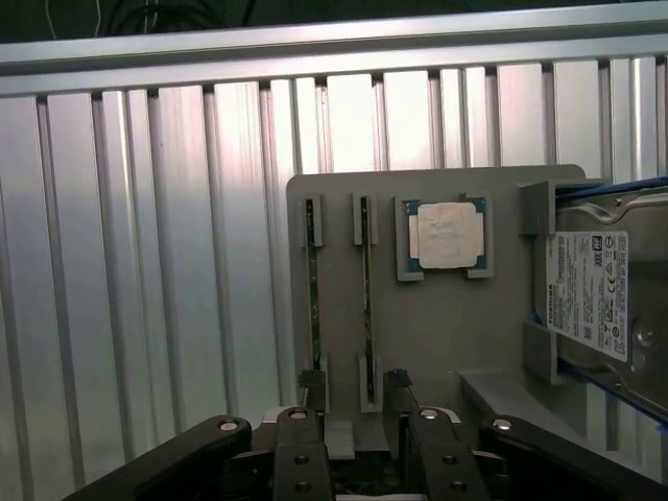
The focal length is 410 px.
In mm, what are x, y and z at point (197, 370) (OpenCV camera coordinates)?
(-99, 84, 299)

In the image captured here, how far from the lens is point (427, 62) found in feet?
0.941

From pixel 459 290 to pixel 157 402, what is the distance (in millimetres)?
234

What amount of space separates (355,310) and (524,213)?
0.132m

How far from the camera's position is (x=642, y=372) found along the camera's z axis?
182mm

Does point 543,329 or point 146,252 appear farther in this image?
point 146,252

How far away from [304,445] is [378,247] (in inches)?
7.94

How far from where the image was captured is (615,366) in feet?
0.653

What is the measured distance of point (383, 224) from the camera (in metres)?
0.282

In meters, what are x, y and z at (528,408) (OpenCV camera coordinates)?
(0.110, 0.086, 0.228)

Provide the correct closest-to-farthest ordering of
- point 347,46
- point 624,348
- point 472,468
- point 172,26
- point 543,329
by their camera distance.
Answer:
point 472,468
point 624,348
point 543,329
point 347,46
point 172,26

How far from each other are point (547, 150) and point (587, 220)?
9.1cm

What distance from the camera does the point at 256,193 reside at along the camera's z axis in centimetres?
29.2

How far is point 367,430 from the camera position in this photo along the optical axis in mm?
287

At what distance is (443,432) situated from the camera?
0.096 metres

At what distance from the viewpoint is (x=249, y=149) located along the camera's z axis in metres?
0.291

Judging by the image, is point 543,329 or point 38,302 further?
point 38,302

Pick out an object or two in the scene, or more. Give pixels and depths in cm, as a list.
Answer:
- tray [438,334]: 28.6 cm
- drive [590,297]: 21.7 cm
- ram [365,297]: 27.7 cm
